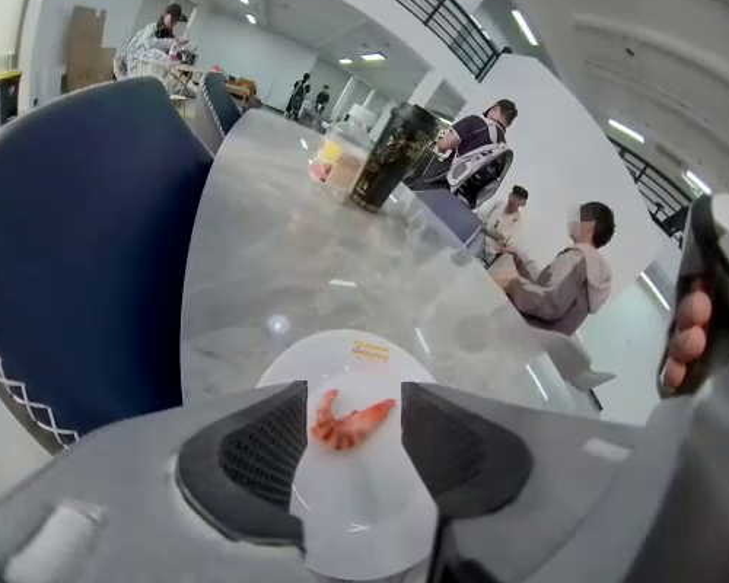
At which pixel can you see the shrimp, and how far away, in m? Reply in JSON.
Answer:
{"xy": [352, 423], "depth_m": 0.124}

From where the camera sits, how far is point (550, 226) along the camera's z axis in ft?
6.354

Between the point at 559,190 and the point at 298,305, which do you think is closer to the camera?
the point at 298,305

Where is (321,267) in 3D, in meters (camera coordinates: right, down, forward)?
(-0.043, -0.024, 0.214)

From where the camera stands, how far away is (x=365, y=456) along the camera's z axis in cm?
11.6

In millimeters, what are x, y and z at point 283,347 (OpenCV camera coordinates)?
(-53, 38, 139)

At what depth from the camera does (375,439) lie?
0.415ft

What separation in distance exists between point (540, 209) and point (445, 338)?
275.4cm

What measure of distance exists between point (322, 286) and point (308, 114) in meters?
5.807

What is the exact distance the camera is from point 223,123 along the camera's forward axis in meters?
0.351

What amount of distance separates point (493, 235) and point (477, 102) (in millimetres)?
2491

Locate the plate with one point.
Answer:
[363,512]

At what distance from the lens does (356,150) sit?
0.286 meters

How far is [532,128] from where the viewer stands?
1.944m

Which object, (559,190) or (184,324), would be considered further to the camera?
(559,190)

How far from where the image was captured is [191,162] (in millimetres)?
204

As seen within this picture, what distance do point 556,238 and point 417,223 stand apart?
2429 millimetres

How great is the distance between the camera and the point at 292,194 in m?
0.283

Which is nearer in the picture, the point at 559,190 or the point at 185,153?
the point at 185,153
